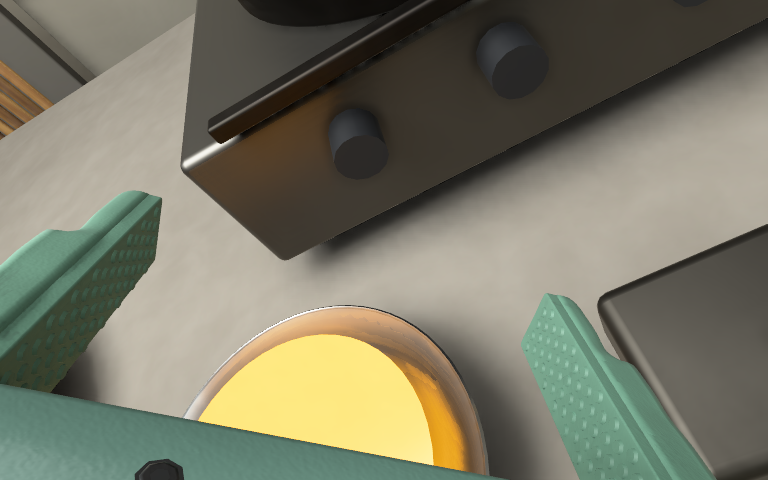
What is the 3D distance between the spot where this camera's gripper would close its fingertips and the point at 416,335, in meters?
0.185

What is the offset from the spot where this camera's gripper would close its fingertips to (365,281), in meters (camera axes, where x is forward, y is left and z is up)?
(0.289, 0.007, -0.024)

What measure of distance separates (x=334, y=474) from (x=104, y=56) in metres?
1.395

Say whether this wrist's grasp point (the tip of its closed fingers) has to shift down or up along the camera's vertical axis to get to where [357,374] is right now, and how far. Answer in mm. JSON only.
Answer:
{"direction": "down", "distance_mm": 71}

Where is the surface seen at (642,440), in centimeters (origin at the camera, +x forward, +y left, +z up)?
(10.5, -5.2, -4.0)

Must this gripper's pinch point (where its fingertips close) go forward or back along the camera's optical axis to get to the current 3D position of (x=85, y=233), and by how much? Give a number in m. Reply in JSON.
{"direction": "back", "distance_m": 0.040}

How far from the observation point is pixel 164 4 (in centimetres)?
115.9

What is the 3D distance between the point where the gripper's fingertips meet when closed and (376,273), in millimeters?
289

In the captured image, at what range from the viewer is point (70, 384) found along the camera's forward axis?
0.544 meters

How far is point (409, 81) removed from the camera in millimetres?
345

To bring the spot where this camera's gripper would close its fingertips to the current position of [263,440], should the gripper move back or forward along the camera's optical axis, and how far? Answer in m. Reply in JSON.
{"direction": "back", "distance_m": 0.090}

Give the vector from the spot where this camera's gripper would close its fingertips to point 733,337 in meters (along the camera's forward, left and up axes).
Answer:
(0.081, -0.163, -0.033)

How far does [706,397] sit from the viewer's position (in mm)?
225

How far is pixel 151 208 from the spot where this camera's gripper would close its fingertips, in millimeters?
57

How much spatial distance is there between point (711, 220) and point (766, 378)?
0.486 ft

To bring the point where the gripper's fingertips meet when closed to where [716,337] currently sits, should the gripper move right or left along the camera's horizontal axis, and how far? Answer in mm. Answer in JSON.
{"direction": "right", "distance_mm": 158}

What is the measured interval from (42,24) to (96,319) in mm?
1324

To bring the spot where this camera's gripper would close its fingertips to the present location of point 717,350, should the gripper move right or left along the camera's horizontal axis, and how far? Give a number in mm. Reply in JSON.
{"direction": "right", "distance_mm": 156}

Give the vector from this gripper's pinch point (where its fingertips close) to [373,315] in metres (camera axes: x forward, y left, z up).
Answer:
(0.199, -0.001, -0.040)

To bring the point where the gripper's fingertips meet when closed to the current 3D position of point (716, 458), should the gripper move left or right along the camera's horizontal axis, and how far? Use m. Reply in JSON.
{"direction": "right", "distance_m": 0.142}
